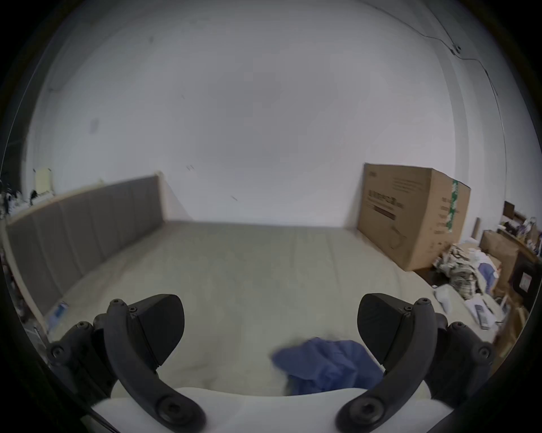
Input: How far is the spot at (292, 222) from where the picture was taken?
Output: 114.2 cm.
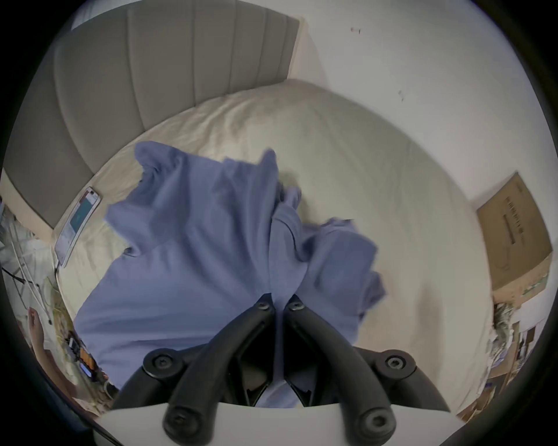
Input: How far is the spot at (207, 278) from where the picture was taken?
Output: 15.3 cm.
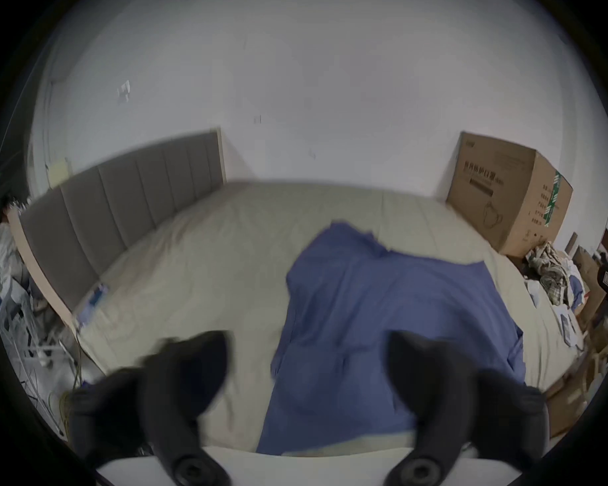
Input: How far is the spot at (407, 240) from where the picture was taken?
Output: 57.3 cm.
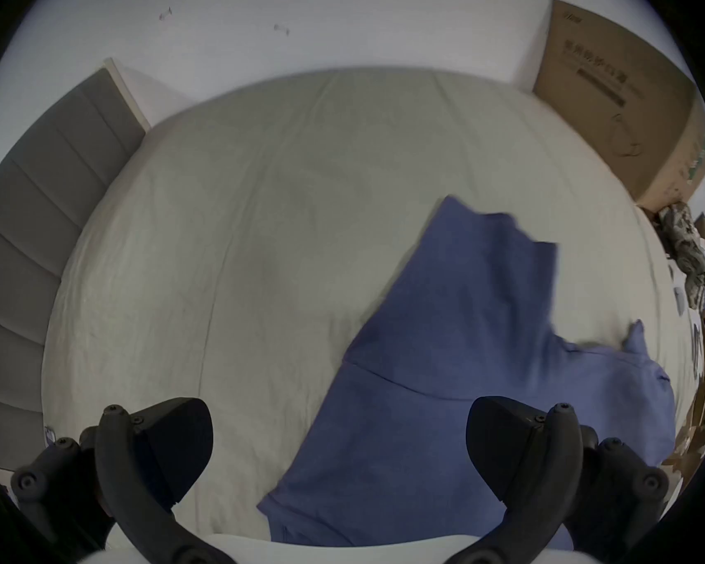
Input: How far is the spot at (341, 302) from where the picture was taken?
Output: 20.1 cm.
